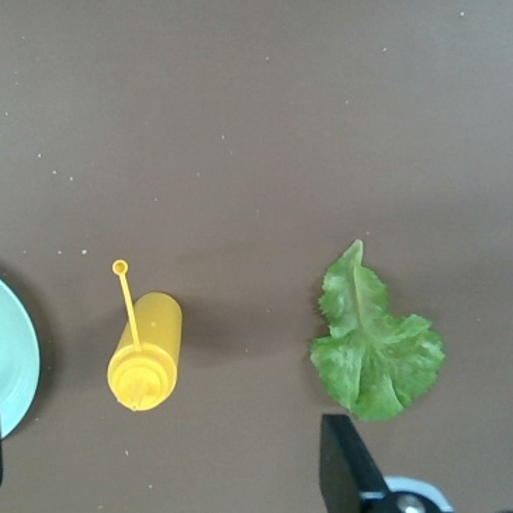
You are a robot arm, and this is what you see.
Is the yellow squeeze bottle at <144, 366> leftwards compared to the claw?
yep
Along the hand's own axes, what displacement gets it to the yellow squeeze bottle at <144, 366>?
left by 2.5 cm, then down by 5.3 cm, then forward by 19.0 cm
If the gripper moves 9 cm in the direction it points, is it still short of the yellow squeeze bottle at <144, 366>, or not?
yep
